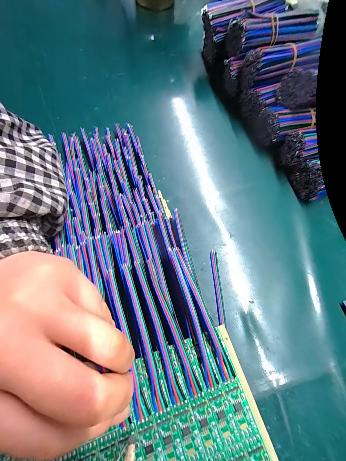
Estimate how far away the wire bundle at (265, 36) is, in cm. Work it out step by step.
Endpoints: (224, 41), (317, 24)
Real size ≈ 11.2 cm
Apparent size = sqrt((317 - 224)^2 + (41 - 24)^2) = 95 px
Focal length ≈ 210 px
Depth = focal length * real size / apparent size = 210 * 11.2 / 95 = 24.8 cm
